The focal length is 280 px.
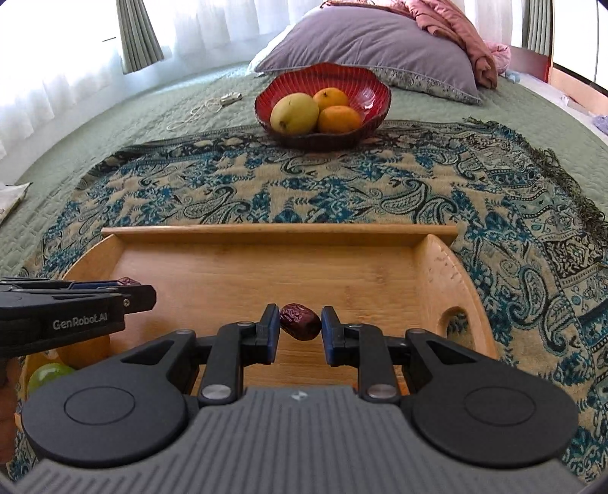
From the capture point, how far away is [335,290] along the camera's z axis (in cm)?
21.0

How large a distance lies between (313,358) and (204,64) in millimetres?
1677

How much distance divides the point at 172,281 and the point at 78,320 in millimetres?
137

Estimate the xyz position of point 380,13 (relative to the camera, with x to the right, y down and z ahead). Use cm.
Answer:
(24.6, -70.1, 63.5)

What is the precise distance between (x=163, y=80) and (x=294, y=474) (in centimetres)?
188.4

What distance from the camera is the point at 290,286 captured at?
0.714 ft

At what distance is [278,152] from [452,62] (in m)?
0.56

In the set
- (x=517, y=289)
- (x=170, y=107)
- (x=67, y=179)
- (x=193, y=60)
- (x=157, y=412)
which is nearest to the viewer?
(x=157, y=412)

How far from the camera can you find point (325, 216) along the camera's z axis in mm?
285

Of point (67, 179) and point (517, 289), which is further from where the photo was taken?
point (67, 179)

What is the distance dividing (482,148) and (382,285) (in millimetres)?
321

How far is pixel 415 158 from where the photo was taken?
33.2 cm

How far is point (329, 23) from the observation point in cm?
66.0

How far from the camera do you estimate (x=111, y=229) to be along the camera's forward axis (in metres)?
0.27

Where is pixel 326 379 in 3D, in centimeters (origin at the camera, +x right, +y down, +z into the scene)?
(1.7, 8.6, 16.2)

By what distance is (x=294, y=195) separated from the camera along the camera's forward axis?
31.3 centimetres

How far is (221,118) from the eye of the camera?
558mm

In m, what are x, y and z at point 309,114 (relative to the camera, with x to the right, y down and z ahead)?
(0.013, -0.182, 0.377)

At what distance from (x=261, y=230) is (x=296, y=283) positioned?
56 millimetres

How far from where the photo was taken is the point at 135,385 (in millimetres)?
53

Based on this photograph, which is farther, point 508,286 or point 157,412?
point 508,286

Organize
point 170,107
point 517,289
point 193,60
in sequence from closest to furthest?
1. point 517,289
2. point 170,107
3. point 193,60

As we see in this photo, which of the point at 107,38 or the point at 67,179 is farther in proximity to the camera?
the point at 107,38
